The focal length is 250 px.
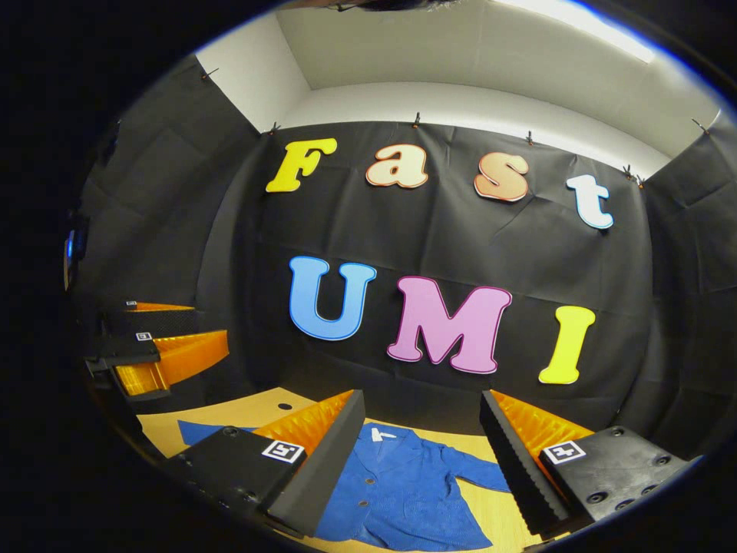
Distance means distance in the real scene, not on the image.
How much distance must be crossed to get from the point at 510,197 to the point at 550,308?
420 mm

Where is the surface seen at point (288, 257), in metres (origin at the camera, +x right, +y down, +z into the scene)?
(-0.299, -0.078, 0.875)

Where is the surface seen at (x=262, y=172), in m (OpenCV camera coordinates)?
(-0.485, -0.503, 0.912)

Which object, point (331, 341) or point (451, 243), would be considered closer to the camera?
point (451, 243)

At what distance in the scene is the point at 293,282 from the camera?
84.8cm

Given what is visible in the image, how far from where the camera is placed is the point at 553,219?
0.595 m

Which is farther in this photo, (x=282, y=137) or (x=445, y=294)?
(x=282, y=137)

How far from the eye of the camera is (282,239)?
2.931ft

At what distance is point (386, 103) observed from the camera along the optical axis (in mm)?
916

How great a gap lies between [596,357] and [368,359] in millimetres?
766

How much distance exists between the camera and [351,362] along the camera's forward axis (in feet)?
2.541

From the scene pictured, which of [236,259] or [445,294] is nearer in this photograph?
[445,294]

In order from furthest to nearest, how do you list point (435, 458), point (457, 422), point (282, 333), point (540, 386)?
point (282, 333), point (457, 422), point (540, 386), point (435, 458)

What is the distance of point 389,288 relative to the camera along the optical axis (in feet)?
2.452

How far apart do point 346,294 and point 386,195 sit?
0.393m

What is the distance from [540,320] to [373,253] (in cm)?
57.1

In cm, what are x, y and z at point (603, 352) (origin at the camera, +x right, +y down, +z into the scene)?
(74.3, 28.6, 48.1)

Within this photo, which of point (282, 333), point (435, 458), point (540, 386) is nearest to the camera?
point (435, 458)

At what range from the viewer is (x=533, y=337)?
0.583m

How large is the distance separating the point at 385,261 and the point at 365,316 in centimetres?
20.3

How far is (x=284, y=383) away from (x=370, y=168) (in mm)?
990

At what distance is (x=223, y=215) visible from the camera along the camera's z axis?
0.867m

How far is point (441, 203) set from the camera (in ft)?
2.355
